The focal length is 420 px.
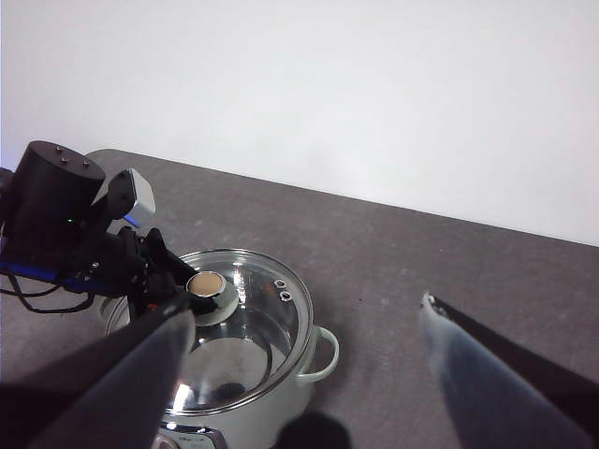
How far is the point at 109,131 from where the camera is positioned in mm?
1073

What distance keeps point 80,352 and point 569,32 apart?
76.1 centimetres

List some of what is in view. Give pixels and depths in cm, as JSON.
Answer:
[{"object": "pot", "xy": [235, 375], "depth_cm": 55.1}]

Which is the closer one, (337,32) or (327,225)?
(337,32)

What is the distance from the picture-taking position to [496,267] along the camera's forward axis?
0.76m

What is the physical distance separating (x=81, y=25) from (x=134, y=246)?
74.7 cm

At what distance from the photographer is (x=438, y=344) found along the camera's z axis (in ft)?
0.38

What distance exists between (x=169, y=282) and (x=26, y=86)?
0.94 metres

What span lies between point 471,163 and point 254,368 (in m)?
0.55

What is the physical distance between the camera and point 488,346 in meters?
0.10

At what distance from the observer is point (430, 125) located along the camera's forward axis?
2.579ft

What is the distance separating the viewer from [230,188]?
0.96m

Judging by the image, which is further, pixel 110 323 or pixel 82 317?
pixel 82 317

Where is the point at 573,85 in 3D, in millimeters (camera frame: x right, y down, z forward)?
(420, -218, 668)

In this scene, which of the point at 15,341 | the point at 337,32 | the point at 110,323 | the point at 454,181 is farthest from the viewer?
the point at 454,181

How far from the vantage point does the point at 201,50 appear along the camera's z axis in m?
0.86

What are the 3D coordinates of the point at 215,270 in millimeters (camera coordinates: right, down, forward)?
(-123, 64, 568)

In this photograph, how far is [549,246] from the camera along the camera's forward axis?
2.645 ft
